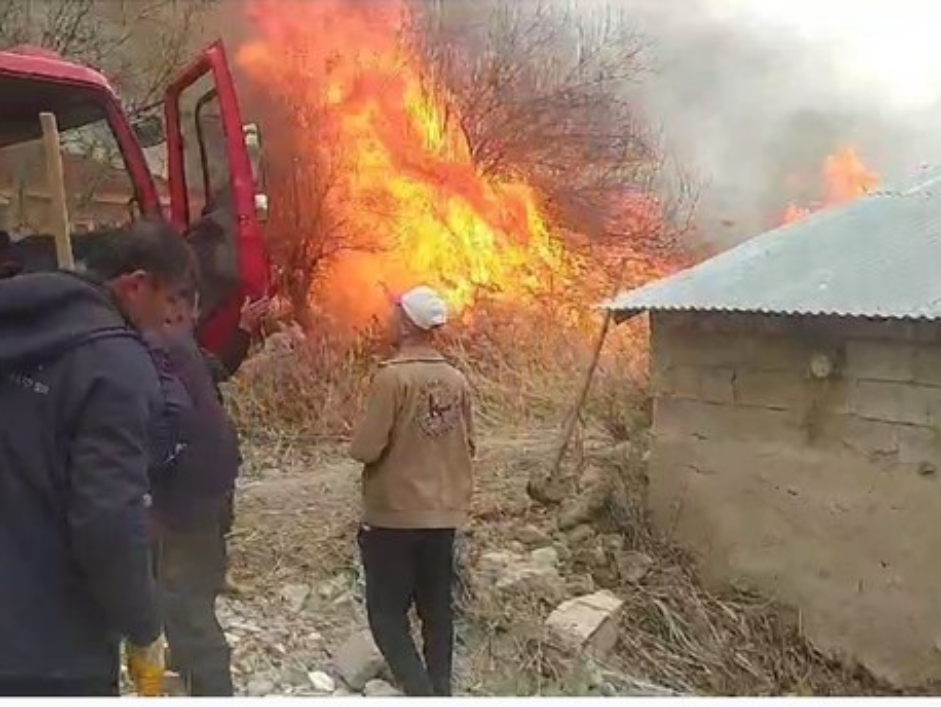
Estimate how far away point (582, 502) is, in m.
6.754
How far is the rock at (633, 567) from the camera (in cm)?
634.0
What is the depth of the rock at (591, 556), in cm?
641.8
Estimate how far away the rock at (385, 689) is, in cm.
466.8
